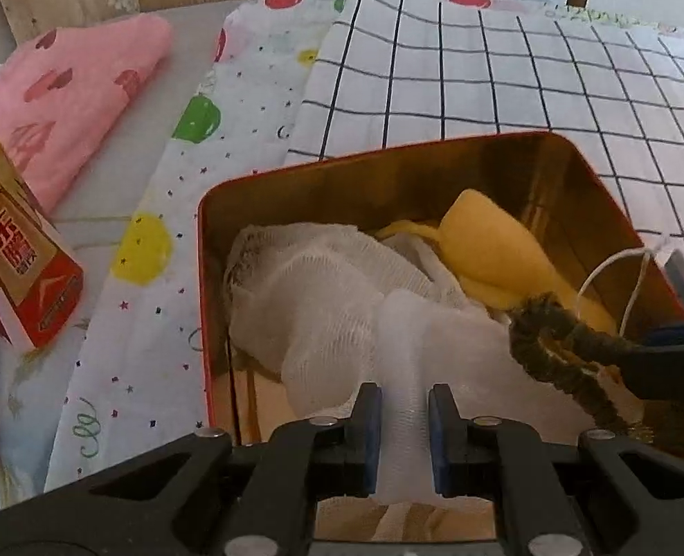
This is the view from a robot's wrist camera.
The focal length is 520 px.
Does the spot at x=411, y=391 appear closer to the camera than the spot at x=345, y=199 in this picture?
(A) No
(B) Yes
B
Quick sanity check: the spot at x=648, y=84 more than 20 in out from the camera?
(A) Yes
(B) No
B
From the camera's viewpoint, is the spot at x=385, y=151 closer in than the spot at x=545, y=79?
(A) No
(B) Yes
B
From where the camera sits, does the spot at x=3, y=44 lie nearer than the spot at x=512, y=345?
(A) No
(B) Yes
A
From the spot at x=3, y=44, how far is the spot at x=648, y=84?
(A) 6.0 in
(B) 2.7 in
(C) 29.1 in
(D) 13.3 in
C
Estimate the true distance between the spot at x=512, y=345 and the spot at x=385, y=151.
(A) 14.6 in
(B) 6.6 in
(C) 9.8 in
(D) 4.4 in
D
How far is the spot at x=345, y=199 located from the spot at x=545, y=79?
(A) 18.8 in
(B) 4.5 in
(C) 9.2 in
C
